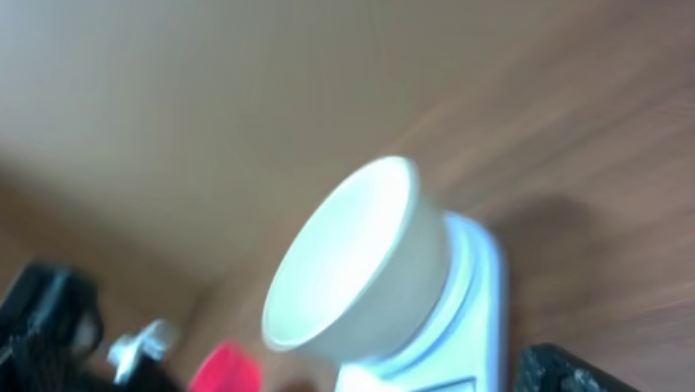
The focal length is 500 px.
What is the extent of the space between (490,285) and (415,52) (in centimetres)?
35.7

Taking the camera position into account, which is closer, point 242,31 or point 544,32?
point 544,32

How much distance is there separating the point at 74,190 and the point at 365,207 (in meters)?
0.79

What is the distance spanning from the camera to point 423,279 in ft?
1.07

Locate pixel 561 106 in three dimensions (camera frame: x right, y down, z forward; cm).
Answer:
(18.0, -7.7, 44.4)

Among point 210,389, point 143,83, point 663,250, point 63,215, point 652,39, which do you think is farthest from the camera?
point 63,215

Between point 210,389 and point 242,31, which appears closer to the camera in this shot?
point 210,389

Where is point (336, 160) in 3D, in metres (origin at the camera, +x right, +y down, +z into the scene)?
(-0.020, -0.056, 0.767)

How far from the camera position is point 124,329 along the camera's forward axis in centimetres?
97.6

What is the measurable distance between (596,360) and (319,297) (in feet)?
0.72

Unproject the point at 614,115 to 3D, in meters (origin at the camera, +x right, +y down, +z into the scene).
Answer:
(0.194, -0.059, 0.386)

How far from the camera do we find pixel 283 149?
0.77 meters

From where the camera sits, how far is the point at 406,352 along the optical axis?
1.124 feet

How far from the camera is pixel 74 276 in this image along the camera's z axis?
409 millimetres

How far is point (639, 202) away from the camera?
0.32m

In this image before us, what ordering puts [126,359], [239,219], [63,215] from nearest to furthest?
[126,359] → [239,219] → [63,215]

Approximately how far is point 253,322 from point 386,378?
0.41 m

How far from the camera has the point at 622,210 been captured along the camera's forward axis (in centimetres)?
32.7

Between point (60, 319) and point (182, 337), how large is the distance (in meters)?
0.66

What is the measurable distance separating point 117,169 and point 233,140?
0.28m

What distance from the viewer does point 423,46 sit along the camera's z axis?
1.999 feet

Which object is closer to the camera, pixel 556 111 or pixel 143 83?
pixel 556 111

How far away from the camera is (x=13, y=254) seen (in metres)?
0.92
